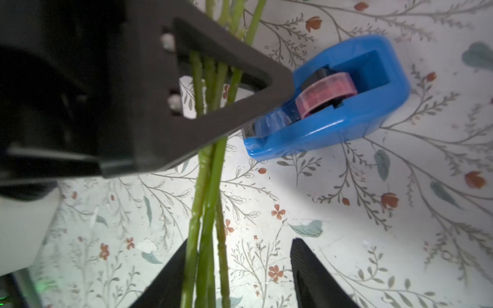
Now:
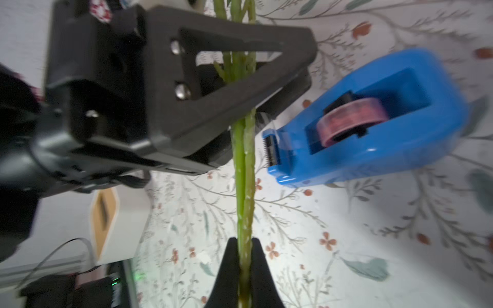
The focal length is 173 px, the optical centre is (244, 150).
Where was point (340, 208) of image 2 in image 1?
[290, 183]
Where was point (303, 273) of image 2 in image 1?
[256, 243]
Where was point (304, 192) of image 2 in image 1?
[259, 170]
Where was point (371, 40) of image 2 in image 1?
[321, 35]
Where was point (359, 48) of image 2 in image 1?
[311, 40]
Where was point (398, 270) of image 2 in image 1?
[329, 226]
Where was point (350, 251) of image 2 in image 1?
[295, 218]
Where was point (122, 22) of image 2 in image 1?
out of view
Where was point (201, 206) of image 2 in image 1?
[140, 191]
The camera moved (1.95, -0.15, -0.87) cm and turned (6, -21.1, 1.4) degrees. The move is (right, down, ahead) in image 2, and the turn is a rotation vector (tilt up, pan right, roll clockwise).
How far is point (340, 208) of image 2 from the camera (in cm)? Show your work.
Match in image 1: (290, 183)
Lens distortion: small
Corrected for the turn = (290, 183) rotated by (-6, 21.1, -1.4) degrees = (374, 209)
Disparity in x = 374 - 340 = 34 px
Pixels from centre = 374 - 244 = 130 px
Depth = (focal length × move right - pixels from centre × move ahead) / disparity = (173 × 1.95 - 130 × (-0.87)) / 34 = (337.35 - (-113.1)) / 34 = 450.45 / 34 = 13.2 cm
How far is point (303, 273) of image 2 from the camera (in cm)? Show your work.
Match in image 1: (256, 243)
Lens distortion: small, but non-square pixels can throw off triangulation
Estimated depth ≈ 14.8 cm
